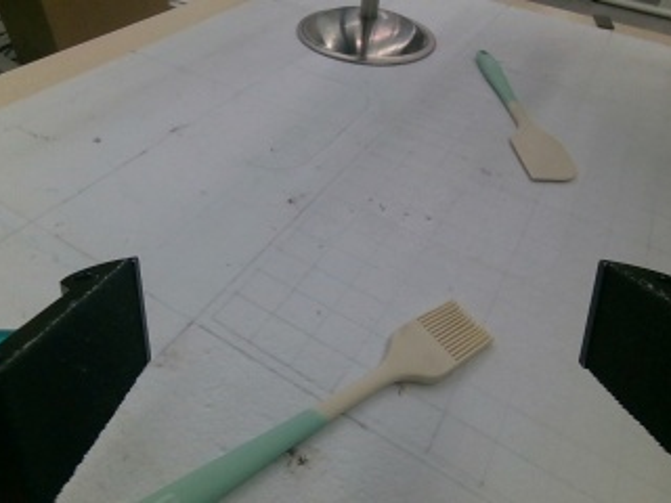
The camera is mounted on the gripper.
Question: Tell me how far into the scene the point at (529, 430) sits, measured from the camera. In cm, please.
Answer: 20.3 centimetres

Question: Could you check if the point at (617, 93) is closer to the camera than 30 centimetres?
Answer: No

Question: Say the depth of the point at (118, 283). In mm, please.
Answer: 78 millimetres

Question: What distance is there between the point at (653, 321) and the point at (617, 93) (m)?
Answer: 0.463 metres

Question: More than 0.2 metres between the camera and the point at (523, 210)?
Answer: Yes

